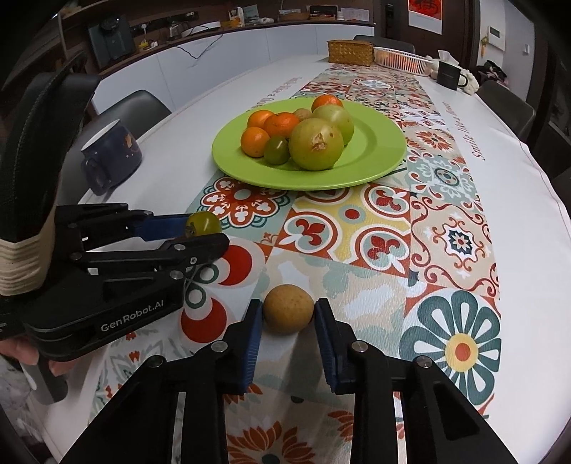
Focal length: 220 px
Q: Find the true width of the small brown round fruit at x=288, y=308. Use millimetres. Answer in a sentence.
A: Side to side, the width of the small brown round fruit at x=288, y=308 is about 27 mm.
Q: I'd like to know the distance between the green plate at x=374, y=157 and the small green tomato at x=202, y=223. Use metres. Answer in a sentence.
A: The small green tomato at x=202, y=223 lies at a distance from the green plate at x=374, y=157 of about 0.16 m.
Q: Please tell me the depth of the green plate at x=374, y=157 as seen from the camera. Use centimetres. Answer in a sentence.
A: From the viewpoint of this photo, the green plate at x=374, y=157 is 19 cm away.
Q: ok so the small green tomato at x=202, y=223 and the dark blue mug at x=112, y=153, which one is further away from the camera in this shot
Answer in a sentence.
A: Depth comparison of the small green tomato at x=202, y=223 and the dark blue mug at x=112, y=153: the farther is the dark blue mug.
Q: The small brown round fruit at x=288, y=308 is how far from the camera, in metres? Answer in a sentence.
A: Along the camera's viewing axis, the small brown round fruit at x=288, y=308 is 0.11 m out.
